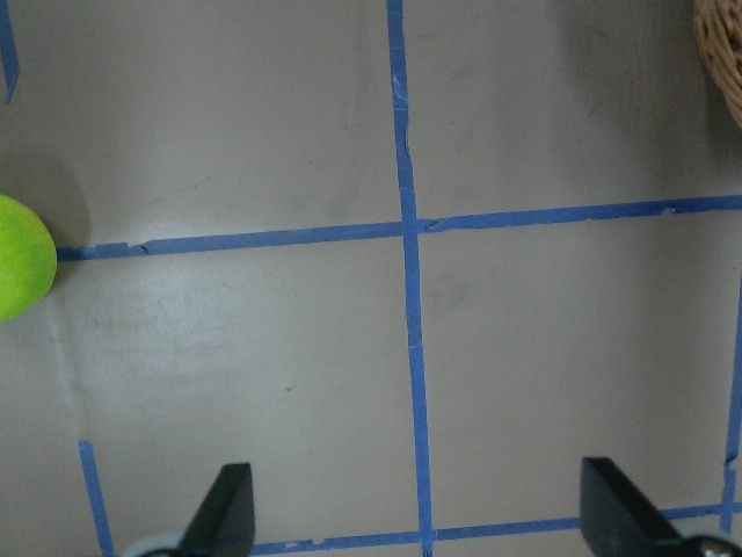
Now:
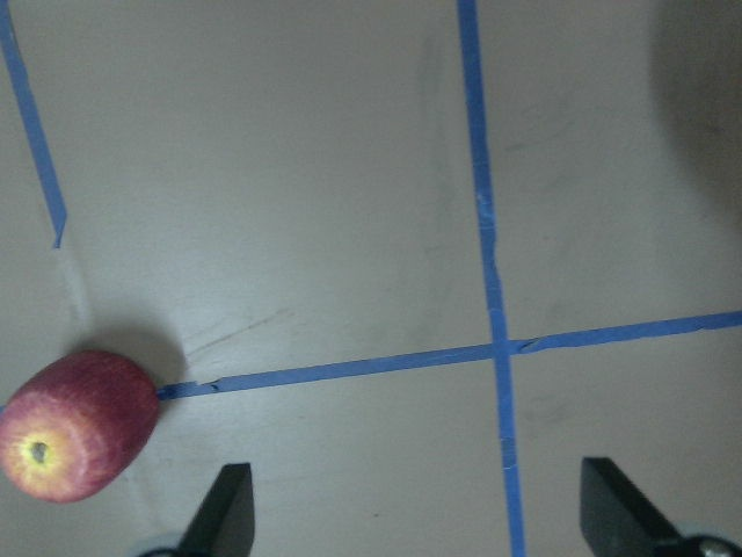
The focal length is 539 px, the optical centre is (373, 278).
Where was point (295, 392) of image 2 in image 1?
[218, 259]
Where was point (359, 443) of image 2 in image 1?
[277, 314]
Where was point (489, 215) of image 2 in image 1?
[403, 97]
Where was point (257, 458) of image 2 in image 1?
[180, 324]
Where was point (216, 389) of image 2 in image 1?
[145, 251]
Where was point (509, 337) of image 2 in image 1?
[418, 215]
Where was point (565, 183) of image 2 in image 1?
[470, 73]
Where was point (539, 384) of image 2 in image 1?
[444, 264]
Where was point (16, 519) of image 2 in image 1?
out of view
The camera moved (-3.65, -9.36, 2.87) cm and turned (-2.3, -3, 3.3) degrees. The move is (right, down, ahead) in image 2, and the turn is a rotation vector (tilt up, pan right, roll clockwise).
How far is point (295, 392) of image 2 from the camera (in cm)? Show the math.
Match in image 1: (218, 259)
Lens distortion: small
Corrected for the turn = (218, 259) rotated by (2.3, 3, -3.3) degrees = (246, 246)
Shift in y = 246 − 392 = -146 px
Pixels from centre = 246 − 278 = -32 px
Depth = (focal length × move down − pixels from centre × move ahead) ÷ shift = (539 × (-9.36) − (-32) × 2.87) ÷ (-146) = (-5045.04 − (-91.84)) ÷ (-146) = -4953.2 ÷ (-146) = 33.9 cm
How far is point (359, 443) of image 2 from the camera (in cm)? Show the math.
Match in image 1: (277, 314)
Lens distortion: small
Corrected for the turn = (277, 314) rotated by (2.3, 3, -3.3) degrees = (308, 297)
Shift in y = 297 − 443 = -146 px
Pixels from centre = 297 − 278 = 19 px
Depth = (focal length × move down − pixels from centre × move ahead) ÷ shift = (539 × (-9.36) − 19 × 2.87) ÷ (-146) = (-5045.04 − 54.53) ÷ (-146) = -5099.57 ÷ (-146) = 34.9 cm
